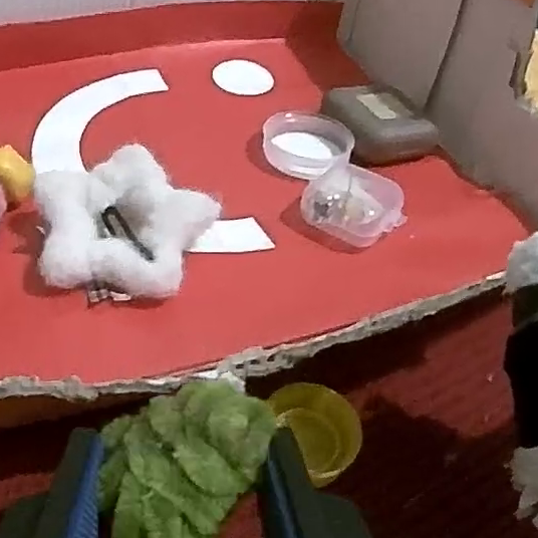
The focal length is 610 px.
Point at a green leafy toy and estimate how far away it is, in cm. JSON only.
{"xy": [183, 466], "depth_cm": 10.1}
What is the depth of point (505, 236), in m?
0.230
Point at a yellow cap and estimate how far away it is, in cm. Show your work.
Pixel: (314, 416)
Opposite edges: (296, 382), (348, 467)
Size in the image = √((348 - 296)² + (467 - 382)²) = 100 px
Actual size ≈ 2.9 cm
Distance = focal length · actual size / size in the image = 610 · 2.9 / 100 = 17.7 cm
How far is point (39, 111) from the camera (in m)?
0.271
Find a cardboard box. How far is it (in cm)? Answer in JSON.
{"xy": [20, 384], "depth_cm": 13.1}
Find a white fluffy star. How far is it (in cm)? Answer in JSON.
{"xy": [121, 222], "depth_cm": 21.3}
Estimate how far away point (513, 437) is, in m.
0.183
